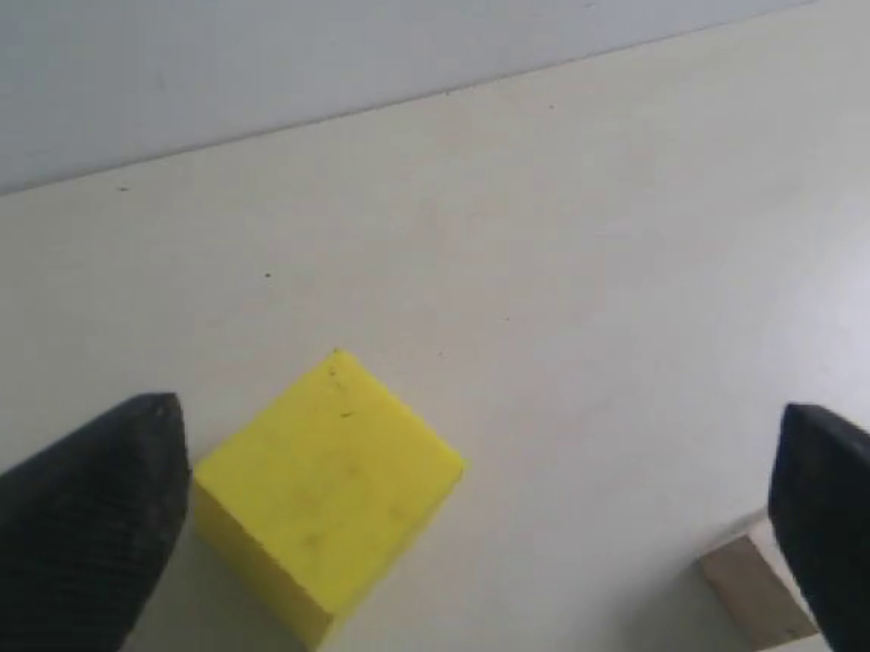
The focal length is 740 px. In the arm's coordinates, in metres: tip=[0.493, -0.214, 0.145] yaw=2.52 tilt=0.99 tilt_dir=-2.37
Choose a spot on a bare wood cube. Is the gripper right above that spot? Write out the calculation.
Bare wood cube: pixel (751, 592)
Going straight down, the gripper lands at: (353, 627)
Error right in the picture ≈ 0.145 m
Error up in the picture ≈ 0.016 m
Picture right, in the arm's axes = (cos(yaw), sin(yaw)) = (cos(2.52), sin(2.52)) = (-0.813, 0.582)
Picture up, in the arm's axes = (-sin(yaw), cos(yaw)) = (-0.582, -0.813)
Move = error right × picture right + error up × picture up = 0.145 × (-0.813, 0.582) + 0.016 × (-0.582, -0.813) = (-0.127, 0.071) m
New position = tip + move = (0.493, -0.214) + (-0.127, 0.071) = (0.366, -0.143) m
Length of the move = √((-0.127)² + 0.071²) = 0.145 m
Lined up (within 0.02 m)? 0.145 ≥ 0.02, so no
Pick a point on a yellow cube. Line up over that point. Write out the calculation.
Yellow cube: pixel (328, 495)
Going straight down, the gripper lands at: (353, 627)
Error right in the picture ≈ -0.018 m
Error up in the picture ≈ 0.025 m
Picture right, in the arm's axes = (cos(yaw), sin(yaw)) = (cos(2.52), sin(2.52)) = (-0.813, 0.582)
Picture up, in the arm's axes = (-sin(yaw), cos(yaw)) = (-0.582, -0.813)
Move = error right × picture right + error up × picture up = -0.018 × (-0.813, 0.582) + 0.025 × (-0.582, -0.813) = (0.000, -0.031) m
New position = tip + move = (0.493, -0.214) + (0.000, -0.031) = (0.493, -0.245) m
Length of the move = √(0.000² + (-0.031)²) = 0.031 m
Lined up to begin with (within 0.02 m)? 0.031 ≥ 0.02, so no
